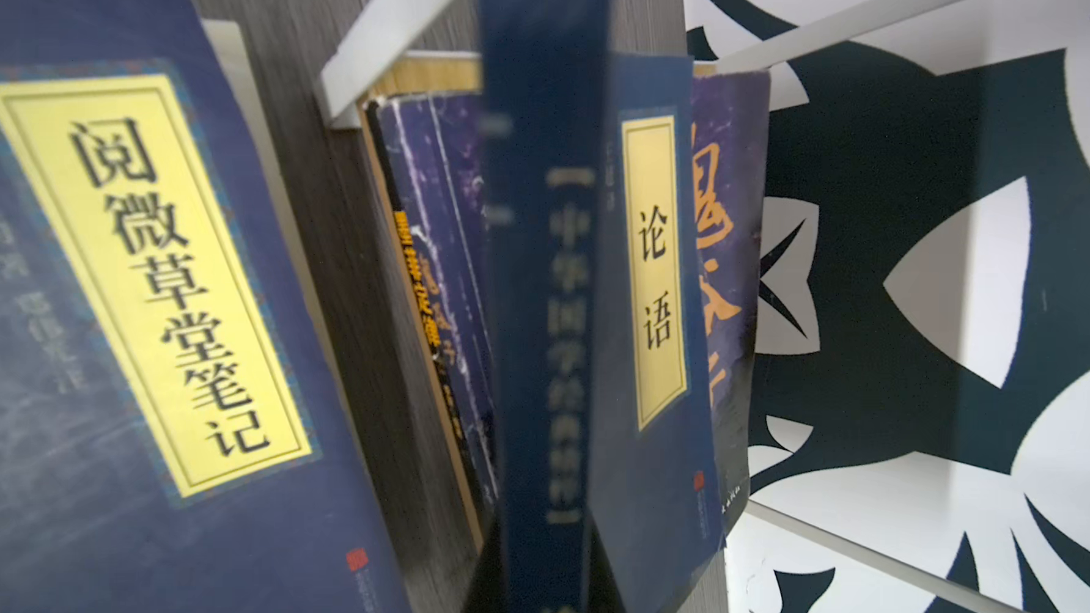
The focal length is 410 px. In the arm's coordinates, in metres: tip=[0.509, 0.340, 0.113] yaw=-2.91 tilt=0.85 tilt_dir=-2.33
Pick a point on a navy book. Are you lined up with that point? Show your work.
Navy book: at (193, 530)
Spot straight below the gripper: (396, 425)
Gap right in the image ~ -0.059 m
Gap up in the image ~ -0.009 m
Image right, in the arm's axes = (cos(yaw), sin(yaw)) = (cos(-2.91), sin(-2.91)) = (-0.973, -0.230)
Image up, in the arm's axes = (-sin(yaw), cos(yaw)) = (0.230, -0.973)
Move = gap right * image right + gap up * image up = -0.059 * (-0.973, -0.230) + (-0.009) * (0.230, -0.973) = (0.055, 0.022) m
New position = tip + move = (0.509, 0.340) + (0.055, 0.022) = (0.564, 0.362) m
Length of the move = sqrt(0.055**2 + 0.022**2) = 0.059 m
Lined up (within 0.02 m)? 0.059 >= 0.02, so no
